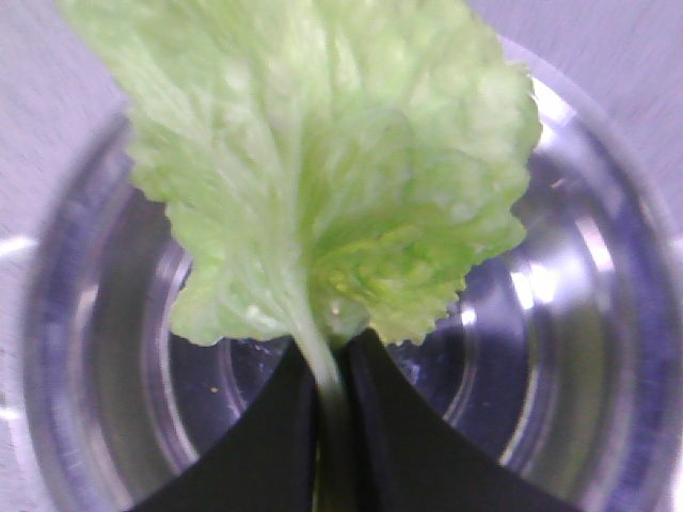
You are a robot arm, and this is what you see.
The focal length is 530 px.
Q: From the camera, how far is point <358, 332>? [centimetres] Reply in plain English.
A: The range from the camera to point <358, 332> is 11.5 cm.
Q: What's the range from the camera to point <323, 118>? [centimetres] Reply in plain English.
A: In this image, the depth of point <323, 118> is roughly 10.9 cm.
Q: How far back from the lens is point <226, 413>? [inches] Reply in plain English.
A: The z-distance from the camera to point <226, 413> is 10.5 in.
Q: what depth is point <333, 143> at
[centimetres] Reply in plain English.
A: The z-distance from the camera to point <333, 143> is 11.0 cm.
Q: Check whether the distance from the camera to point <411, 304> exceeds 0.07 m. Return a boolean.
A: true
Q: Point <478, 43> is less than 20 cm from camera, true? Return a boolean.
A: true
